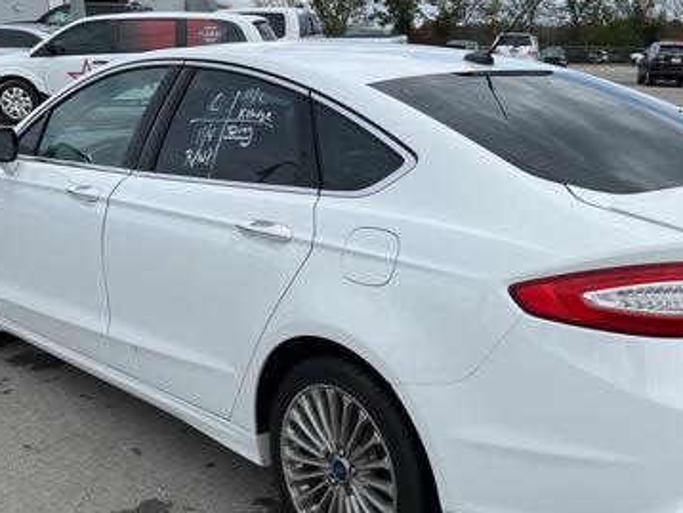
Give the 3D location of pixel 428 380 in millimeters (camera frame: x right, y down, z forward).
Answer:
(234, 333, 2571)

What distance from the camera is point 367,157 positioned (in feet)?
9.71

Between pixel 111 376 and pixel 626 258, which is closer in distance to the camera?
pixel 626 258

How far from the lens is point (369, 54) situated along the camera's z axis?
3588 mm

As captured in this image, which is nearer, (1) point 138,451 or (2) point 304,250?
(2) point 304,250

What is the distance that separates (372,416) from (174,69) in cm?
177

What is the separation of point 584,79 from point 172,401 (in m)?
2.05

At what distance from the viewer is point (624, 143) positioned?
3.05 metres

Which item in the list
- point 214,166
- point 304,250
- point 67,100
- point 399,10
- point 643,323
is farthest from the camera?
point 399,10

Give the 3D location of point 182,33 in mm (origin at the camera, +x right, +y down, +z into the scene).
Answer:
(-2190, -3088, 13571)

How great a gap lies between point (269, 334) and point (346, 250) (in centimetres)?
44

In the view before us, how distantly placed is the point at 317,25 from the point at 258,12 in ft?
4.64

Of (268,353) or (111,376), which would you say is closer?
(268,353)

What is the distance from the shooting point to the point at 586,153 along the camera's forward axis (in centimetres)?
290

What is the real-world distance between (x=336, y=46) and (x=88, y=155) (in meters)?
1.20

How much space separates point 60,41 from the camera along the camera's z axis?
49.9ft

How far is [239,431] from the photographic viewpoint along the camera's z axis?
3373mm

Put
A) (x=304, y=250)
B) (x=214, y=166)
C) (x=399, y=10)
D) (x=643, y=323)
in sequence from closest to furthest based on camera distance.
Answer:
1. (x=643, y=323)
2. (x=304, y=250)
3. (x=214, y=166)
4. (x=399, y=10)

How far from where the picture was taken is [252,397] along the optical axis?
10.7 ft

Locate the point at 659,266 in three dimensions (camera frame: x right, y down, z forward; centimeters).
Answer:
(76, 2, 227)

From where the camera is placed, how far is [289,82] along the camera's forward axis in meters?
3.30

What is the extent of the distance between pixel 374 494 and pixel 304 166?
1066mm

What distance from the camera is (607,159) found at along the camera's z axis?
2.89 meters
